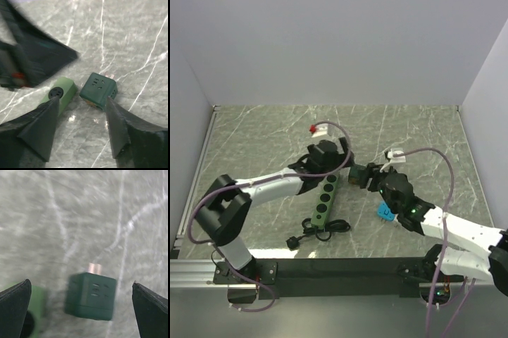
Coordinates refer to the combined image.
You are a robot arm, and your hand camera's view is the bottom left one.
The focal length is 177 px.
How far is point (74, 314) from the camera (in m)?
0.221
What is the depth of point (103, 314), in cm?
22.9
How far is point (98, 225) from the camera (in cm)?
31.1
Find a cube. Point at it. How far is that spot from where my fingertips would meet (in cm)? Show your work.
Where the fingertips would meet: pixel (80, 285), depth ~ 14.9 cm
Cube: pixel (91, 296), depth ~ 22.3 cm
Forward = object depth - fingertip depth = 22.3 - 14.9 = 7.4 cm
Right of the fingertips ~ 1.0 cm
Down from the fingertips ~ 2.3 cm
Straight-line distance = sqrt(forward**2 + right**2 + down**2) = sqrt(7.4**2 + 1.0**2 + 2.3**2) = 7.8 cm
